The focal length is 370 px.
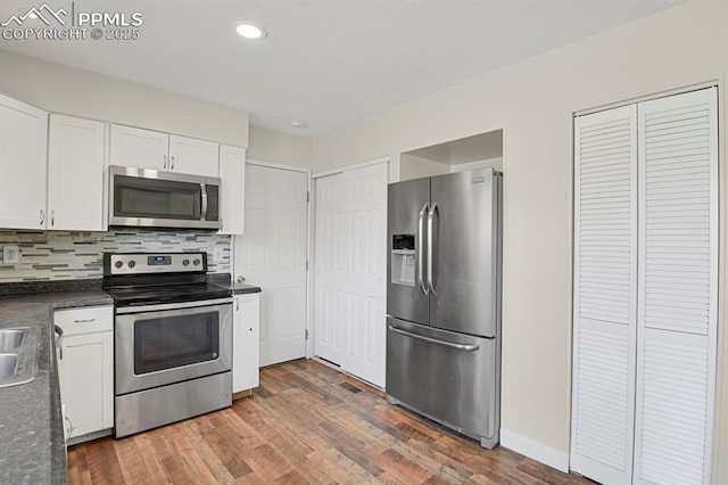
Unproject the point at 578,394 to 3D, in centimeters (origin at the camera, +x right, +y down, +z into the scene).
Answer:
(123, 87, 214)

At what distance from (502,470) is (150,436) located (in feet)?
7.42

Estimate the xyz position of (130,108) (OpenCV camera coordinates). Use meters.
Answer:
(-1.72, -0.98, 2.76)

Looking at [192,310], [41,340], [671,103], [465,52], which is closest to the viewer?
[41,340]

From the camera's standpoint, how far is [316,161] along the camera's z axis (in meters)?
4.11

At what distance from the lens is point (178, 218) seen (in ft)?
9.54

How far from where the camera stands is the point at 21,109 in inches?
87.9

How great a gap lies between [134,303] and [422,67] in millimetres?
2471

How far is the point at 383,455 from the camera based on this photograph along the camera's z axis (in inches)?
92.0

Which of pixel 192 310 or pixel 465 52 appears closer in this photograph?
pixel 465 52

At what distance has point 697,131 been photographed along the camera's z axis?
178 centimetres

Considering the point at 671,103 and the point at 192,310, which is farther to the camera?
the point at 192,310

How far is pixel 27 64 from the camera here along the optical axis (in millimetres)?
2393

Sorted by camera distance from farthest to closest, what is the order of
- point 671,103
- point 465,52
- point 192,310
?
point 192,310, point 465,52, point 671,103

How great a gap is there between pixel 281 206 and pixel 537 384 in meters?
2.86

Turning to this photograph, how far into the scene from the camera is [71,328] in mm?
2289

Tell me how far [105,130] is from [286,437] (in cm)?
250

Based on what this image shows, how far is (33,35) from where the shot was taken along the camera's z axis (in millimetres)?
2164

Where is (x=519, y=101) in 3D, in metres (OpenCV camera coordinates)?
(0.99, -0.90, 2.40)

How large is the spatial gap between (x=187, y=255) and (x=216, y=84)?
142 cm

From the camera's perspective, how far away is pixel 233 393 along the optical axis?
10.1ft

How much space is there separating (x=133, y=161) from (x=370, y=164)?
1.90 metres

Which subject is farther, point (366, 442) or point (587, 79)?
point (366, 442)
